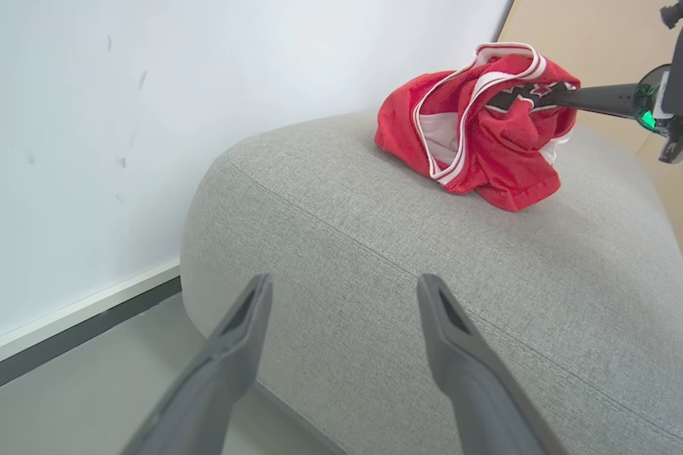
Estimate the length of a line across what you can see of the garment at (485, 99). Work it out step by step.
Real span ≈ 14.7 cm
Edge pixels: (455, 192), (504, 43)
Apparent span = √((504 - 455)² + (192 - 43)²) = 157 px
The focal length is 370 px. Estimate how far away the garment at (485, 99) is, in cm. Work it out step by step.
Depth = focal length × real span / apparent span = 370 × 14.7 / 157 = 34.6 cm
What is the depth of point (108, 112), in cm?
37.7
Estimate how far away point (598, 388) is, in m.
0.257
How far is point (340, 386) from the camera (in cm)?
34.0
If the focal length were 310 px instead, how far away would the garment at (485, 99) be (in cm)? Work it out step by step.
Depth = focal length × real span / apparent span = 310 × 14.7 / 157 = 29.0 cm
